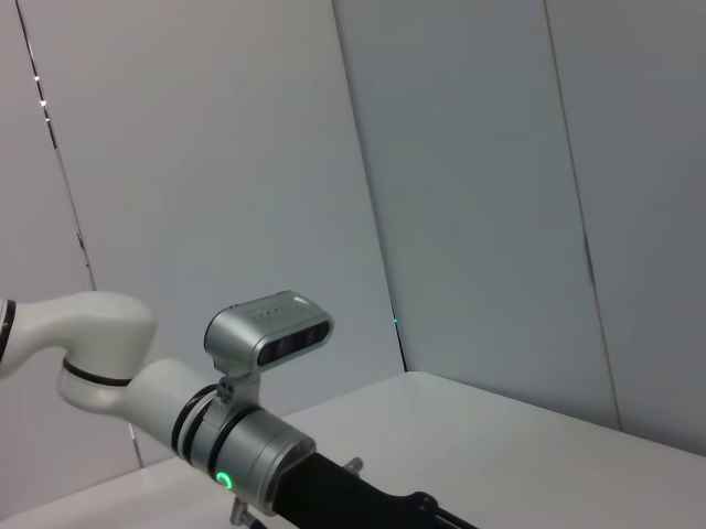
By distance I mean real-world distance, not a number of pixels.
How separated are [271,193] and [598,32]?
482 millimetres

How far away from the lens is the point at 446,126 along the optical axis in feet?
2.636

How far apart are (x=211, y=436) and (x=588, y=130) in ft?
1.411

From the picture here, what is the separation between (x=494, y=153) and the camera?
2.437 ft

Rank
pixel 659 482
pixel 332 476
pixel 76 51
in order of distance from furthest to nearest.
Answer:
pixel 76 51 > pixel 659 482 > pixel 332 476

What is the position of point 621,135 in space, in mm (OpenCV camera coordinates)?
(230, -116, 594)

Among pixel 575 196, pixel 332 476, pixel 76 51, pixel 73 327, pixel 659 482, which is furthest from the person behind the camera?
pixel 76 51

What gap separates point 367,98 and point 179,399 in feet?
1.899

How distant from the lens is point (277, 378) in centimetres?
93.9

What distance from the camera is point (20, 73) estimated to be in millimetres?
783

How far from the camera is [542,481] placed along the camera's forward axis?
61.4 cm

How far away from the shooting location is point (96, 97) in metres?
0.819

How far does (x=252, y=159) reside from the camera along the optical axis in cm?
90.8

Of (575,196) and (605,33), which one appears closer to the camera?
(605,33)

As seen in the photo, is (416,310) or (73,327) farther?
(416,310)

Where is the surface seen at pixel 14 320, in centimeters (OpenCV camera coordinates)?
(-24.9, 3.9, 48.5)

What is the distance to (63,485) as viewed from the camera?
81.5 centimetres

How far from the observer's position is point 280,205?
930 millimetres

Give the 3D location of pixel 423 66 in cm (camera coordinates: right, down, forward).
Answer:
(7.6, -24.3, 81.5)

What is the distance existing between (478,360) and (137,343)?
488 millimetres

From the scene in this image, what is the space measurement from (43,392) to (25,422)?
0.039m

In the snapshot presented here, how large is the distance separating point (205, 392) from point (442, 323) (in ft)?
1.616

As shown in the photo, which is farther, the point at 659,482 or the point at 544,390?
the point at 544,390
